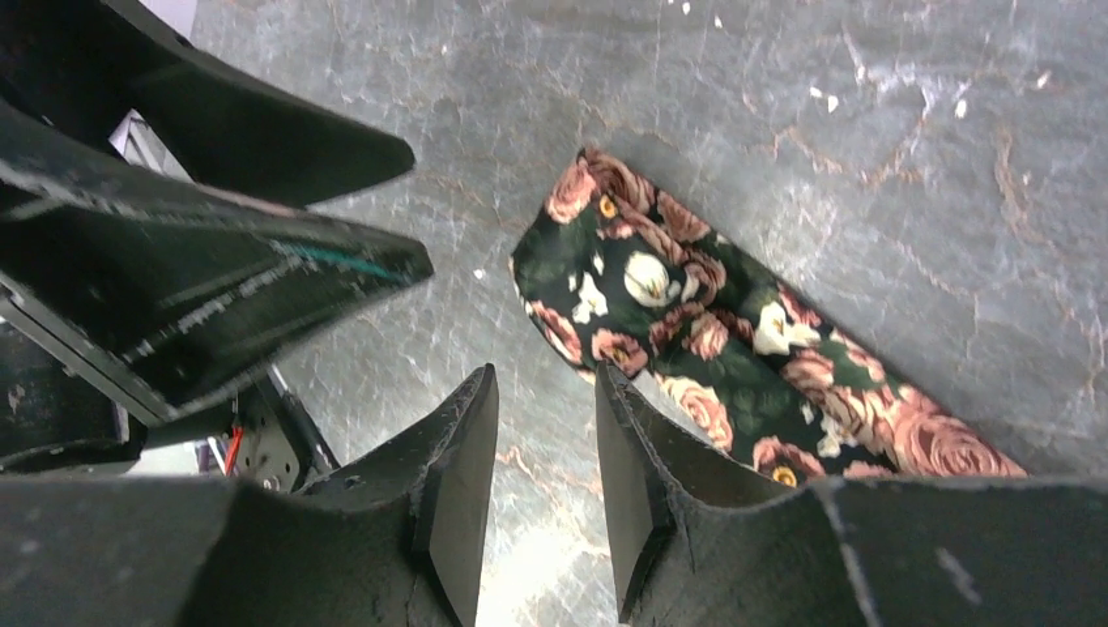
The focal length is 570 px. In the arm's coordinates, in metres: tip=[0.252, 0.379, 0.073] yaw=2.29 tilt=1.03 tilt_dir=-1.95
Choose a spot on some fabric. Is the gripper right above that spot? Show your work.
Fabric: at (648, 297)
Where the gripper would land: (657, 360)
Gap right in the picture ≈ 0.016 m
Gap up in the picture ≈ 0.022 m
Picture right, in the arm's axes = (cos(yaw), sin(yaw)) = (cos(2.29), sin(2.29)) = (-0.659, 0.752)
Picture up, in the arm's axes = (-sin(yaw), cos(yaw)) = (-0.752, -0.659)
Move = gap right × picture right + gap up × picture up = 0.016 × (-0.659, 0.752) + 0.022 × (-0.752, -0.659) = (-0.027, -0.002) m
New position = tip + move = (0.252, 0.379) + (-0.027, -0.002) = (0.225, 0.377) m
Distance to move = √((-0.027)² + (-0.002)²) = 0.027 m
Lined up (within 0.02 m)? 0.027 ≥ 0.02, so no
